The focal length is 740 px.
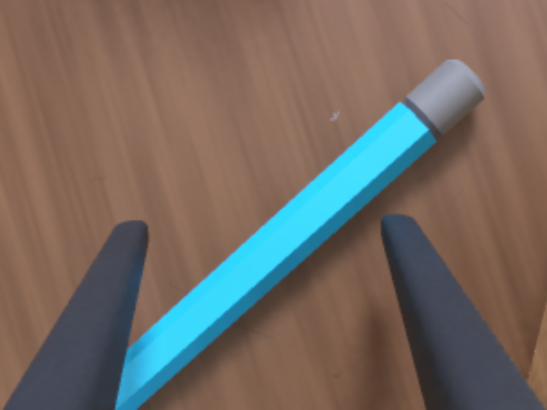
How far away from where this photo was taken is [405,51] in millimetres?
107

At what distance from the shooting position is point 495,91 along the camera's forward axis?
0.344ft

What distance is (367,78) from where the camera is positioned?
10.7 cm

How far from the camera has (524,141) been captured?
0.104 m

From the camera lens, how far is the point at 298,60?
0.357 ft

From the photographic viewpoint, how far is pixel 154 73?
112 millimetres

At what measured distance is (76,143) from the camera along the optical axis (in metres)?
0.115

